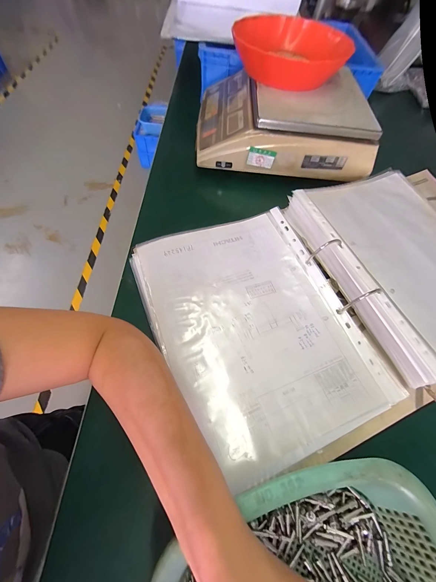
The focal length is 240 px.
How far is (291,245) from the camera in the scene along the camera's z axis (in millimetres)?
358

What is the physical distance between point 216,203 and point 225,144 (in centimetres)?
11.6

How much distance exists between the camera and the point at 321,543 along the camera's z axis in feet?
0.698

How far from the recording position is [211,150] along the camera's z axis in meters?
0.420

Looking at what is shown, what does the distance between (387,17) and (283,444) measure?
5.119ft

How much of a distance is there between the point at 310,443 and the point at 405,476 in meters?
0.076

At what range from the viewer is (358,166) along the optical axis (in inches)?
16.65

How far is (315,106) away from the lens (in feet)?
1.310

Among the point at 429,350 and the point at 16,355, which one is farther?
the point at 429,350

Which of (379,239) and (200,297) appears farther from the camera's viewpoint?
(379,239)

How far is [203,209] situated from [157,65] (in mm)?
2277

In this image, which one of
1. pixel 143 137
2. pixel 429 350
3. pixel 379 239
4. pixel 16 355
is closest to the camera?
pixel 16 355

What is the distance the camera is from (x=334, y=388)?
26.8cm

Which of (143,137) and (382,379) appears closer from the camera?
(382,379)

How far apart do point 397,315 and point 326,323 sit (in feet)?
0.260

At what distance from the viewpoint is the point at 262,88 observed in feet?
1.357

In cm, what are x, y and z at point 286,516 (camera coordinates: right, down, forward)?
(6.0, 20.0, 21.2)

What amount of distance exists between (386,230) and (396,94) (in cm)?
60.8

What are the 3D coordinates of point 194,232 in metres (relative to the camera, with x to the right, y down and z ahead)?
(-0.035, -0.090, 0.364)

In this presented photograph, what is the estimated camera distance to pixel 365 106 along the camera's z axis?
0.412 metres

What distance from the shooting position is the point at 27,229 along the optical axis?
1.192 m

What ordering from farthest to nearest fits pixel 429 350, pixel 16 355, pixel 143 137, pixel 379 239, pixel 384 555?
pixel 143 137 → pixel 379 239 → pixel 429 350 → pixel 384 555 → pixel 16 355

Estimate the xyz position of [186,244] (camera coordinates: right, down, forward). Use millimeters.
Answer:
(-47, -68, 352)
